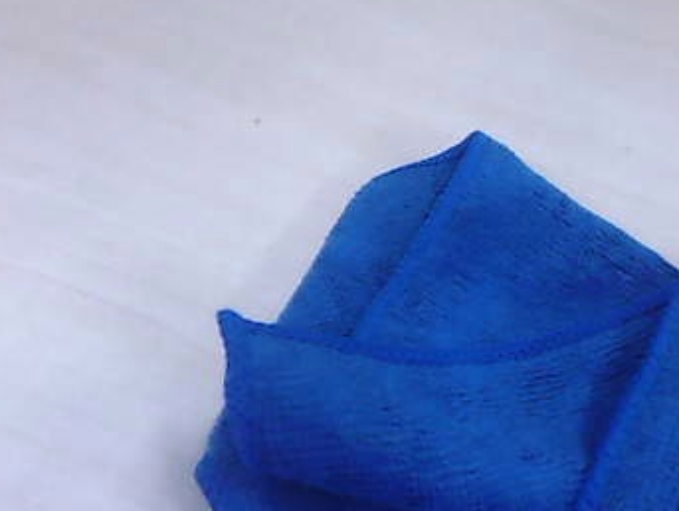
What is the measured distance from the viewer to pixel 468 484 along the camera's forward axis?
0.18 metres

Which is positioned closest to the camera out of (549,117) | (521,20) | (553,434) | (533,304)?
(553,434)

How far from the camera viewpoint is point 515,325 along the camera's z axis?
0.720 feet

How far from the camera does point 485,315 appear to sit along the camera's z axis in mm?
221

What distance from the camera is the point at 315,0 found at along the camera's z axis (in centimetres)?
32.4

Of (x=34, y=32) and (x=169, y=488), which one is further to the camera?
(x=34, y=32)

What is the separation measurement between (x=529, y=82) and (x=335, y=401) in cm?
16.7

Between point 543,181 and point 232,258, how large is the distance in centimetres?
8.5

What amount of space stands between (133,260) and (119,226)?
12mm

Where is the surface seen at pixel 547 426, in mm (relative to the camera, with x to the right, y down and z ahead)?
(45, 37, 192)

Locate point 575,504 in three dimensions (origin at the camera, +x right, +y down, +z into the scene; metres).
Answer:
(0.048, 0.051, 0.177)

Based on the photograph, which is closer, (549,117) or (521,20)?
(549,117)

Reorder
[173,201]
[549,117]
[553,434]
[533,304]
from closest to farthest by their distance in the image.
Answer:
1. [553,434]
2. [533,304]
3. [173,201]
4. [549,117]

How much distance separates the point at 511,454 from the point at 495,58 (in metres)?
0.17

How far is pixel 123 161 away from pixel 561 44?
16.0 centimetres

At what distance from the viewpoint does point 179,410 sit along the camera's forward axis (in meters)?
0.21

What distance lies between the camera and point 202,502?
196 millimetres

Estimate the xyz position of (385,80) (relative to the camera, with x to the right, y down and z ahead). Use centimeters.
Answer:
(1.5, -5.7, 29.9)

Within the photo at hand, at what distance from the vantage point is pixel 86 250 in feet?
0.79

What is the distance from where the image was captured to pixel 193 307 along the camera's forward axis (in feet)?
0.76

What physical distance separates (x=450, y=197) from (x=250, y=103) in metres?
0.08

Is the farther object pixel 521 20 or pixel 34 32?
pixel 521 20

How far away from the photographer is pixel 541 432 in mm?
190
